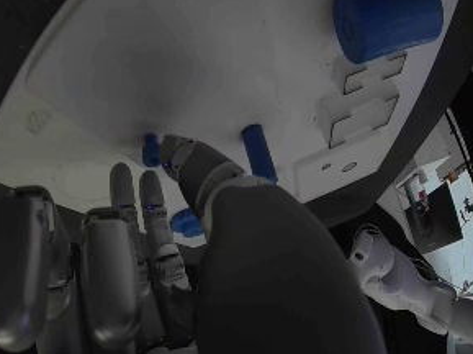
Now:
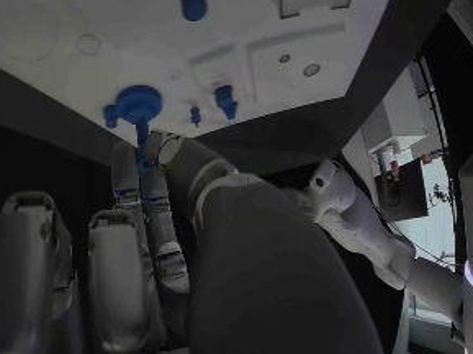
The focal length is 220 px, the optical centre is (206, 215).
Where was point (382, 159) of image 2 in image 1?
[409, 191]
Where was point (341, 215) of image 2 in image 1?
[382, 280]
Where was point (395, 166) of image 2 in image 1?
[423, 195]
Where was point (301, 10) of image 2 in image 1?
[347, 137]
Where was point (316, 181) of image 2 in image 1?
[356, 255]
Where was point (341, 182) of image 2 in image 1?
[379, 249]
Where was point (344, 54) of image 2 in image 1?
[378, 145]
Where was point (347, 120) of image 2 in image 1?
[379, 184]
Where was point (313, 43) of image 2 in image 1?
[352, 149]
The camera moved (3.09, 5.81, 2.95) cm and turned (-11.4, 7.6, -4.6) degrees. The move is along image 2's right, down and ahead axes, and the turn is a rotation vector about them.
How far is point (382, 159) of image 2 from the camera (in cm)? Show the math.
Same point in image 1: (409, 191)
Lens distortion: too large to triangulate
Depth: about 148.4 cm
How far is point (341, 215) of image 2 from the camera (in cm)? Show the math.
Same point in image 1: (382, 280)
Lens distortion: too large to triangulate
Depth: about 43.5 cm
